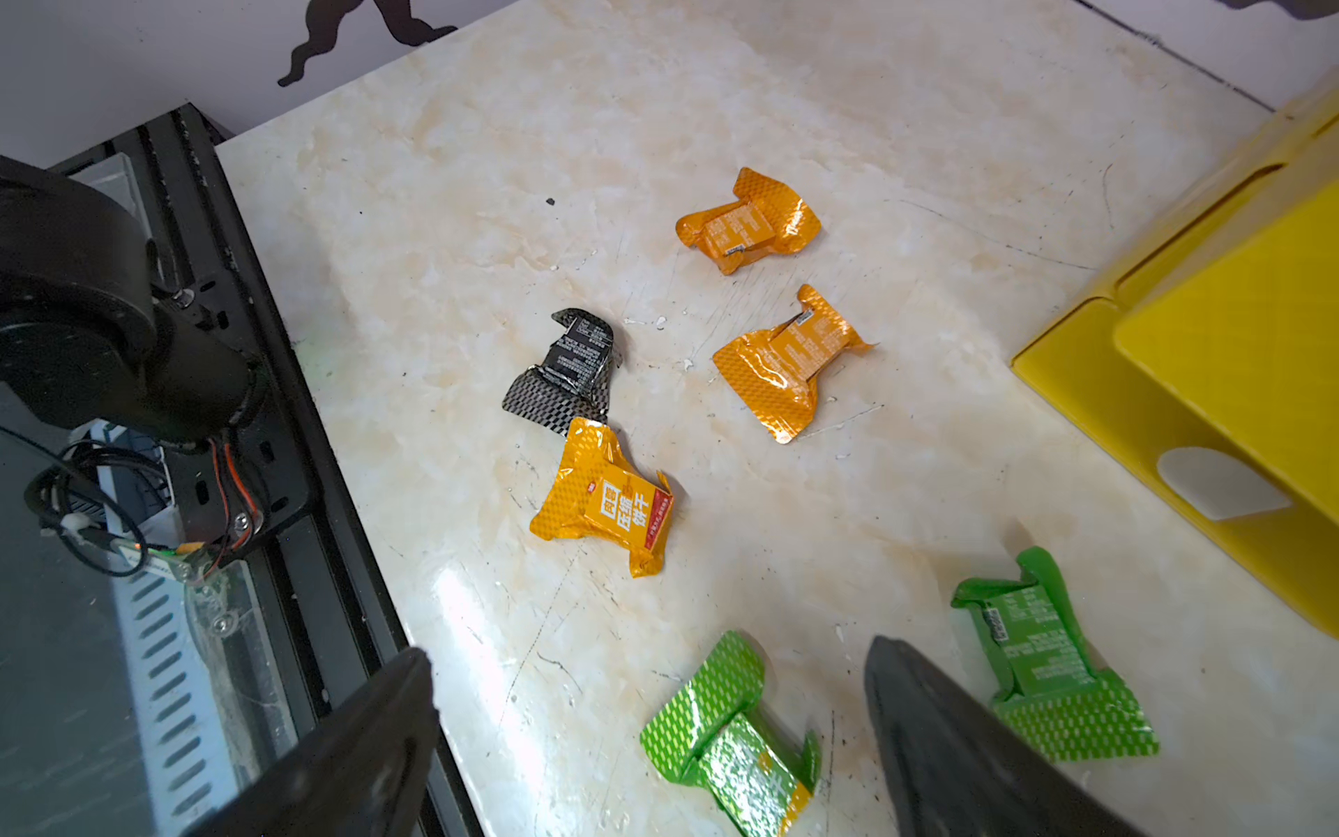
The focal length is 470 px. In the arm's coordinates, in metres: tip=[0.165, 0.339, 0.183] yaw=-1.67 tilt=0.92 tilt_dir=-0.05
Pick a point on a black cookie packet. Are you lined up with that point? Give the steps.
Black cookie packet: pixel (560, 390)
Going straight down, the gripper lands at: (674, 656)
Error right in the picture ≈ -0.070 m
Error up in the picture ≈ 0.137 m
Picture right, in the arm's axes = (cos(yaw), sin(yaw)) = (cos(-1.67), sin(-1.67)) = (-0.099, -0.995)
Picture up, in the arm's axes = (-sin(yaw), cos(yaw)) = (0.995, -0.099)
Move = error right × picture right + error up × picture up = -0.070 × (-0.099, -0.995) + 0.137 × (0.995, -0.099) = (0.143, 0.056) m
New position = tip + move = (0.165, 0.339) + (0.143, 0.056) = (0.308, 0.395) m
Length of the move = √(0.143² + 0.056²) = 0.154 m
Lined up (within 0.02 m)? 0.154 ≥ 0.02, so no
